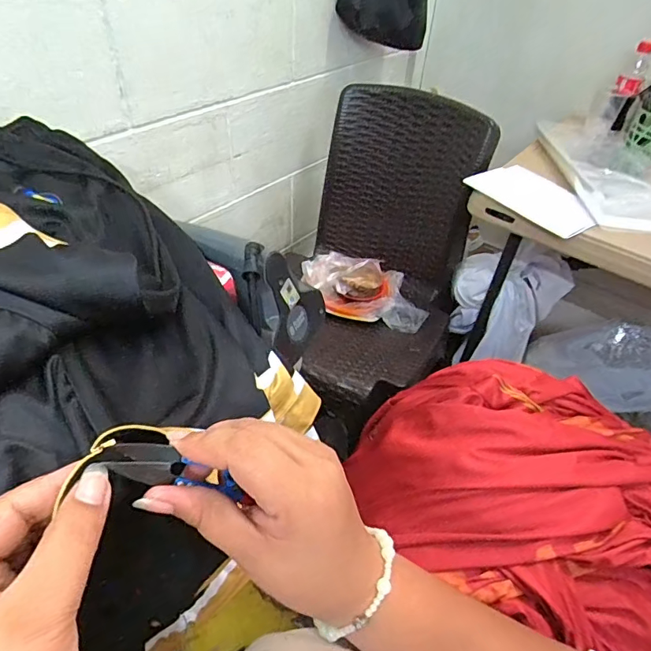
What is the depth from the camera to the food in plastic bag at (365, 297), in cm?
106.5
